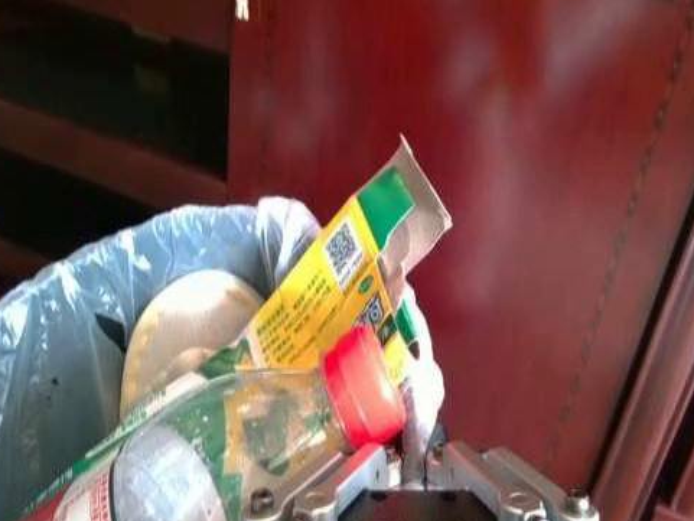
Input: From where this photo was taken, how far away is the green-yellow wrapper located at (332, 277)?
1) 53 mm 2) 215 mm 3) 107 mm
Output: 2
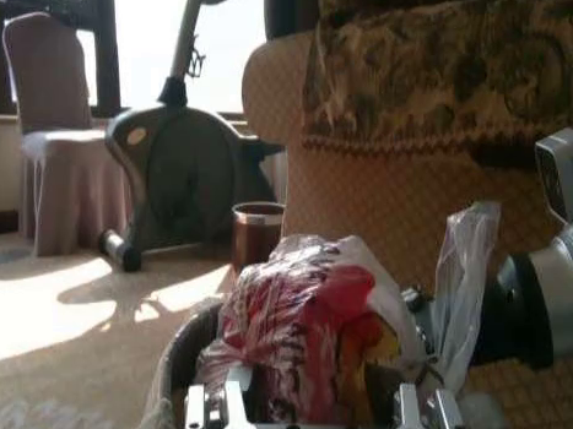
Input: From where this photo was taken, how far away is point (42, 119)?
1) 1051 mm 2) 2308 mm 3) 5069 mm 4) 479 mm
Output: 2
